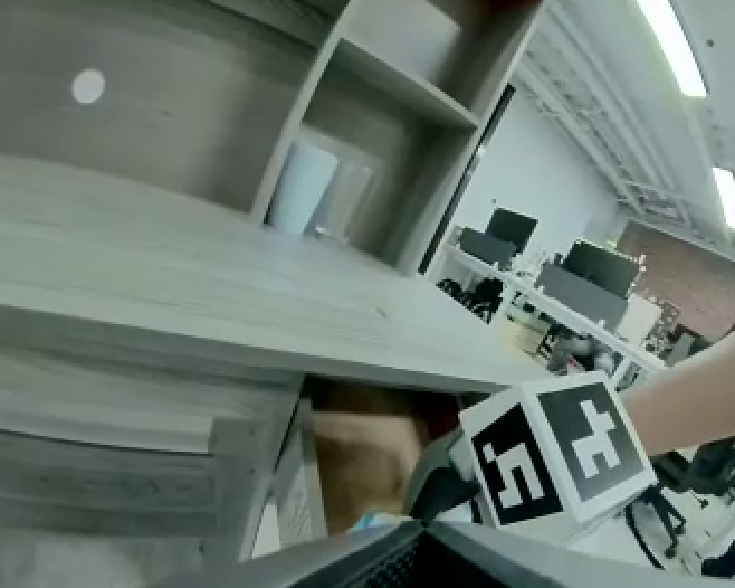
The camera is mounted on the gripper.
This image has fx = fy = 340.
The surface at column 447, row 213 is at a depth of 3.74 metres.
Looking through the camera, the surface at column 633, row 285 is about 1.95 metres away.
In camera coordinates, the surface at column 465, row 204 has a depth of 3.76 metres.
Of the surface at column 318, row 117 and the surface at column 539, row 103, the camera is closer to the surface at column 318, row 117.
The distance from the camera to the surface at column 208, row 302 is 0.19 metres.
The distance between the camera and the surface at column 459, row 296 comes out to 3.69 metres.
